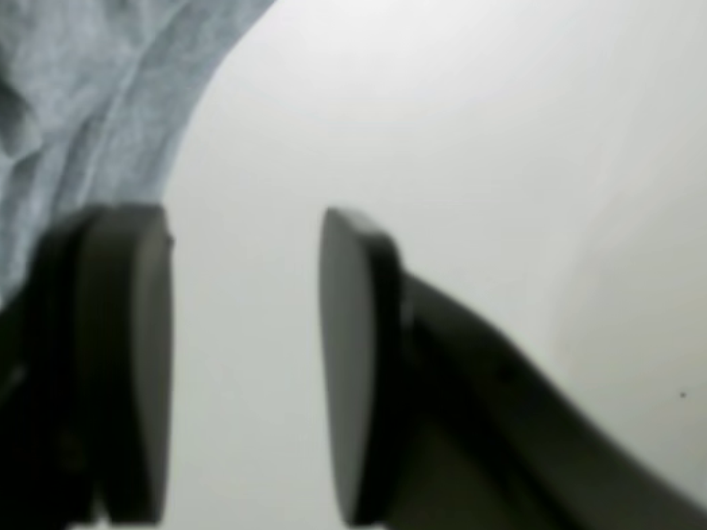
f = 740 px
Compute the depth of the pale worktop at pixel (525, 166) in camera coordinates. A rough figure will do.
approximately 33 centimeters
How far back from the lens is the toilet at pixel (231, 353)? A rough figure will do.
I can't answer that: there isn't a toilet in the photo.
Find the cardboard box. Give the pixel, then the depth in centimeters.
I don't see the cardboard box anywhere in the frame.
